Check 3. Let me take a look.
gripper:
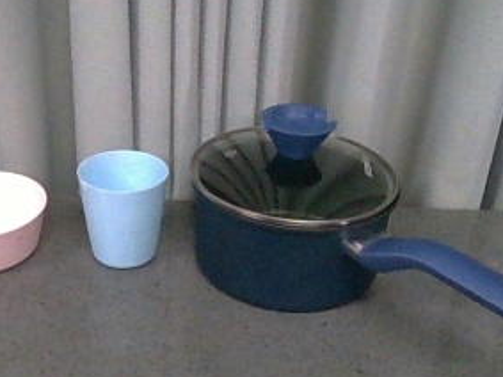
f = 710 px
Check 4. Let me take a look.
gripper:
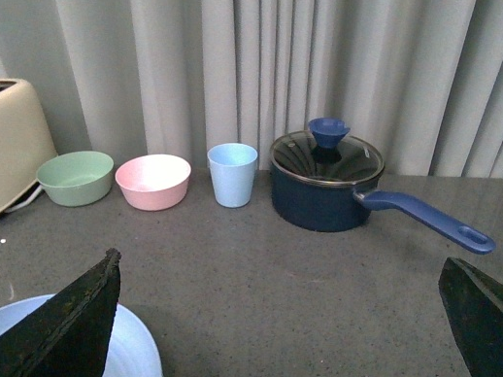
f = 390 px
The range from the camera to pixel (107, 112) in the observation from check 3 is 24.9 inches.
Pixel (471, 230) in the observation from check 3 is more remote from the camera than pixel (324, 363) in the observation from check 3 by 7.3 inches.
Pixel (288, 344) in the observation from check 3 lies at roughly 20.5 inches from the camera.
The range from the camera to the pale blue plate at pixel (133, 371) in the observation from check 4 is 13.3 inches.
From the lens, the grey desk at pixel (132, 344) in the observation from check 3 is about 19.9 inches away.
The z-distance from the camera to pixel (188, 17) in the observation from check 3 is 23.3 inches.
